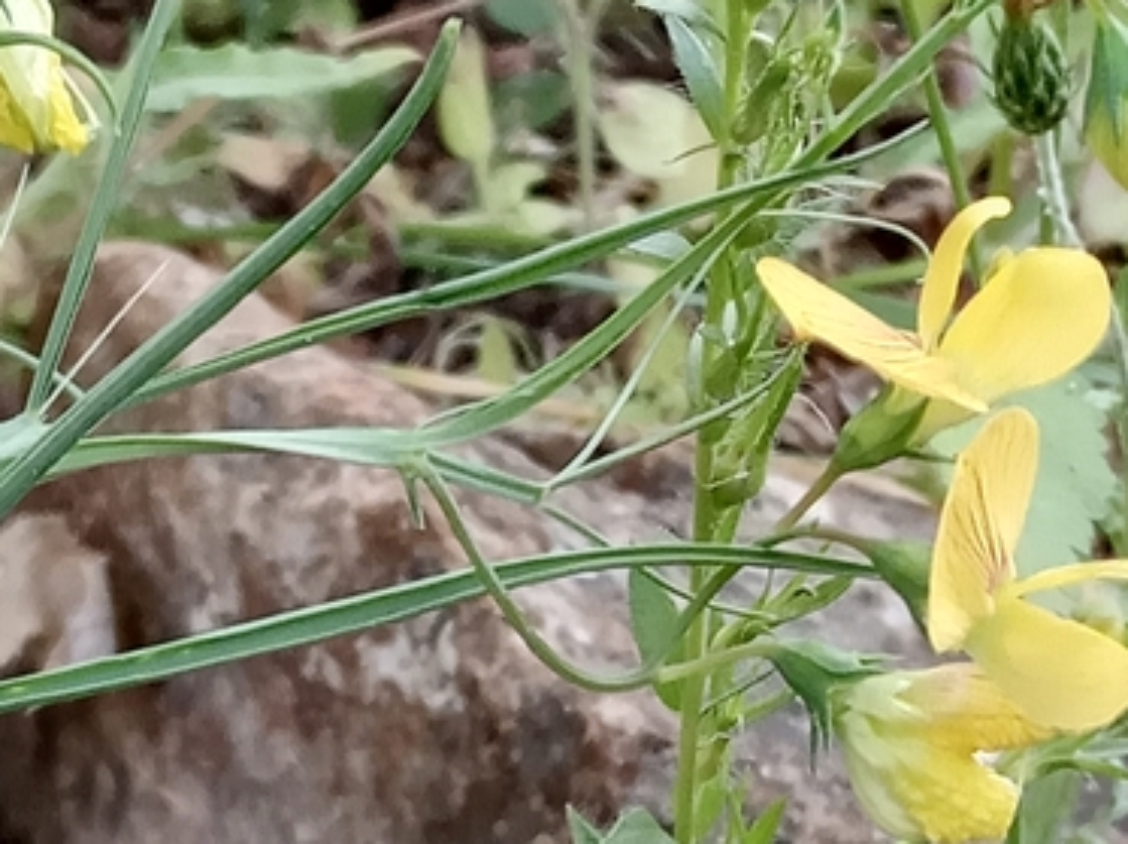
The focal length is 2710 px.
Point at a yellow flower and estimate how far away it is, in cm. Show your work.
Location: (966, 337)
Opposite edges: (787, 325), (1111, 319)
Size in the image = sqrt((1111 - 787)^2 + (325 - 319)^2) = 324 px
Real size: about 2.9 cm
Depth = focal length * real size / size in the image = 2710 * 2.9 / 324 = 24.3 cm
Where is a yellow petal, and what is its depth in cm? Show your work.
Location: (981, 524)
Opposite edges: (942, 648), (1017, 409)
Size in the image = sqrt((1017 - 942)^2 + (648 - 409)^2) = 250 px
Real size: about 2.2 cm
Depth = focal length * real size / size in the image = 2710 * 2.2 / 250 = 23.8 cm
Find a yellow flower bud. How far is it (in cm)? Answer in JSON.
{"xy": [4, 65], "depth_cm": 27.4}
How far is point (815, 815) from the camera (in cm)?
38.4
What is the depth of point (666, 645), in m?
0.250
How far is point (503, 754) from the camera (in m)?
0.396
